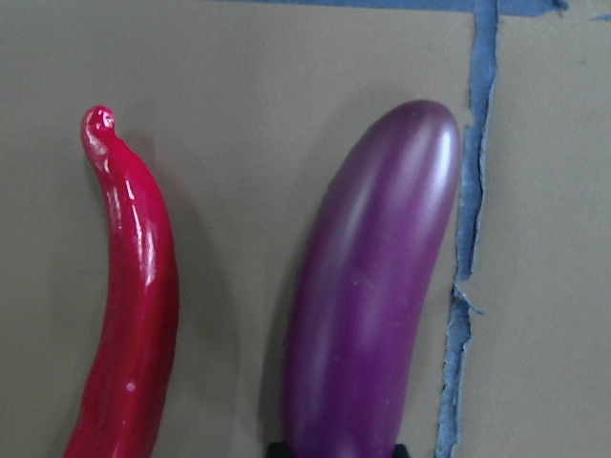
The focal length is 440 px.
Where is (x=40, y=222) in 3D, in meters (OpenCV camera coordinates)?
(-0.106, -0.004, 0.177)

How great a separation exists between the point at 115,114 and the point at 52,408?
12.0cm

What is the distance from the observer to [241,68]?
0.172m

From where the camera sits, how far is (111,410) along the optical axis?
0.147 meters

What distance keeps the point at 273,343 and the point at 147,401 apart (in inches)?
1.91

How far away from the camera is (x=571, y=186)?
0.164 metres

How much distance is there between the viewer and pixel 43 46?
0.580 ft

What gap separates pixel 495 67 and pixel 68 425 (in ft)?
0.709

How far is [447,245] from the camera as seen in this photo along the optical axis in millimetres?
167

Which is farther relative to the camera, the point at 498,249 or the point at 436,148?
the point at 498,249

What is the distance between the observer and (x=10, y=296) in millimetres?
178

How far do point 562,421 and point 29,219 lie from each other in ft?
0.723

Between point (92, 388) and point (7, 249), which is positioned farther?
point (7, 249)

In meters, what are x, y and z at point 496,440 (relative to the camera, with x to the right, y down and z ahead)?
(0.072, 0.079, 0.166)

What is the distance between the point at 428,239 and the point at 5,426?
182 mm

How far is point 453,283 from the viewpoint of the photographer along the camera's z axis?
0.547 ft

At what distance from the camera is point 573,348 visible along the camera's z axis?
0.540 ft

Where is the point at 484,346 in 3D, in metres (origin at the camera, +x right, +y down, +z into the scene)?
(0.067, 0.043, 0.167)

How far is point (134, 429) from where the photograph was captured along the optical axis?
0.149m

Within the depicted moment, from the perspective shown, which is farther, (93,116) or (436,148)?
(93,116)

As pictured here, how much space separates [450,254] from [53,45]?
0.176 m
